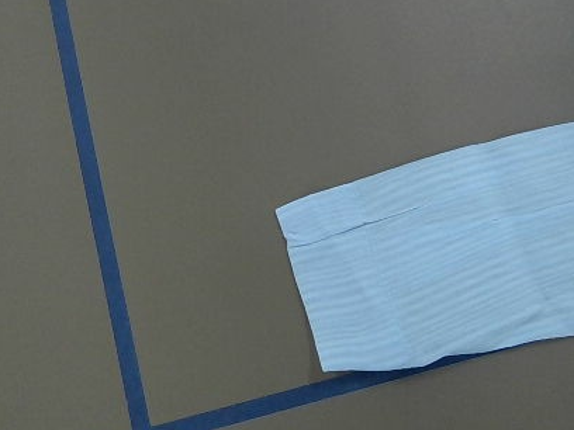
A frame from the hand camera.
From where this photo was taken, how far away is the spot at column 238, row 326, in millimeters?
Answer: Its depth is about 371 mm.
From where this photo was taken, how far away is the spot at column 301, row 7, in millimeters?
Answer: Its depth is about 413 mm.
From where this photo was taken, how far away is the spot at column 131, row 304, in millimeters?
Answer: Its depth is about 369 mm.
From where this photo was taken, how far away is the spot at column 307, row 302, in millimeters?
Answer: Its depth is about 376 mm.
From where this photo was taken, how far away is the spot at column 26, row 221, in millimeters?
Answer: Its depth is about 373 mm.
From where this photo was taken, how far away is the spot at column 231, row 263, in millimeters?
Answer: Its depth is about 378 mm.
